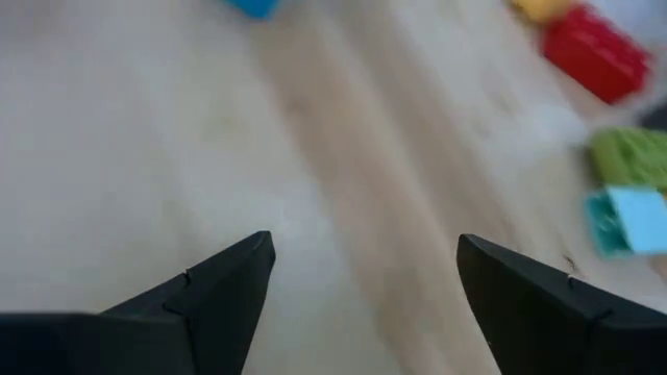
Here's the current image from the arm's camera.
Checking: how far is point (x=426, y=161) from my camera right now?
138 mm
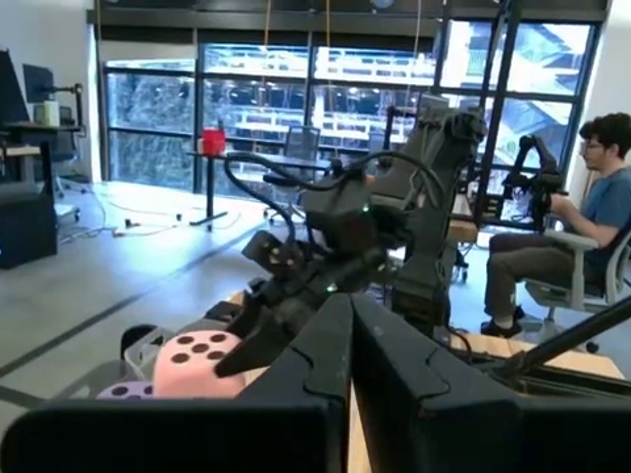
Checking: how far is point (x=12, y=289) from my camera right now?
2833 mm
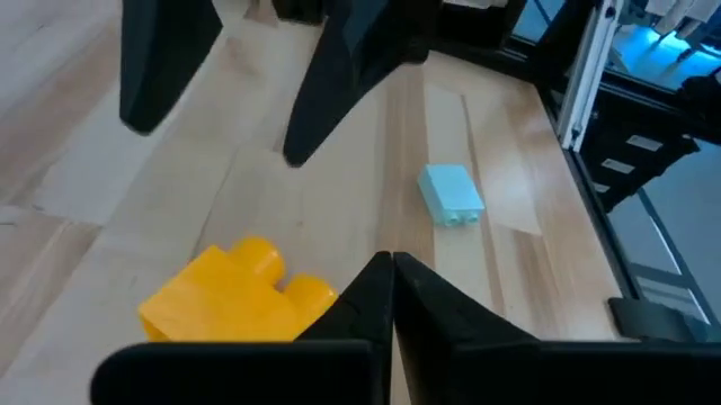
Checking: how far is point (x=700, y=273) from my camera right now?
1606 mm
